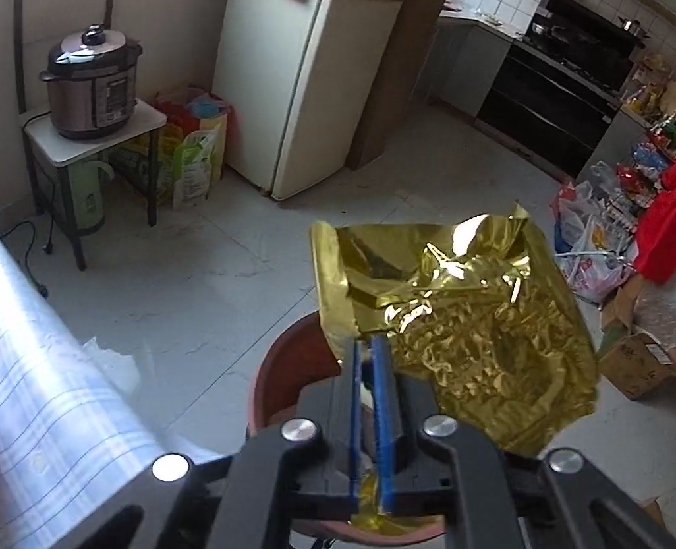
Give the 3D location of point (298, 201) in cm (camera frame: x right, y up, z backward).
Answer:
(-16.7, 30.2, -166.4)

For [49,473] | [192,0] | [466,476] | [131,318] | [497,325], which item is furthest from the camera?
[192,0]

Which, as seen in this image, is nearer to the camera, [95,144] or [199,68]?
[95,144]

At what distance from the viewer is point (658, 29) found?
1950mm

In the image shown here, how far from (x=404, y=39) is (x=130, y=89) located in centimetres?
114.2

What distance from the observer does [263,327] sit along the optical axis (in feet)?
4.016

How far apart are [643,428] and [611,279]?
724 mm

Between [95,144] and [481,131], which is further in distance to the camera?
[481,131]

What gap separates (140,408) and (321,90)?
3.805 ft

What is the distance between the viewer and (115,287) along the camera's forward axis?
1.147m

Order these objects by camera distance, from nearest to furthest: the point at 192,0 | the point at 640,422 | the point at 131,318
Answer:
the point at 131,318, the point at 192,0, the point at 640,422

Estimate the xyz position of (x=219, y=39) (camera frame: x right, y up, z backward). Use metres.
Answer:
(-0.520, 0.983, -1.460)

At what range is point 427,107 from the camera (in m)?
2.845

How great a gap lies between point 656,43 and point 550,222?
74.03 inches

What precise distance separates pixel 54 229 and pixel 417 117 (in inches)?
92.16

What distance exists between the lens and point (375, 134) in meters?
1.878

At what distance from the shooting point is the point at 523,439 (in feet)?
0.436

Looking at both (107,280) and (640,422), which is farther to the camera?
(640,422)

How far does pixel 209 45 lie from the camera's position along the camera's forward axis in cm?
145.1

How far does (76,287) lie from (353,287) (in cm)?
127.3

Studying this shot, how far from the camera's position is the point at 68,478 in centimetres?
20.7

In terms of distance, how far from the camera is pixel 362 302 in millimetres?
137

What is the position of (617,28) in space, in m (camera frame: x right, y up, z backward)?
(2.089, 1.835, -2.083)
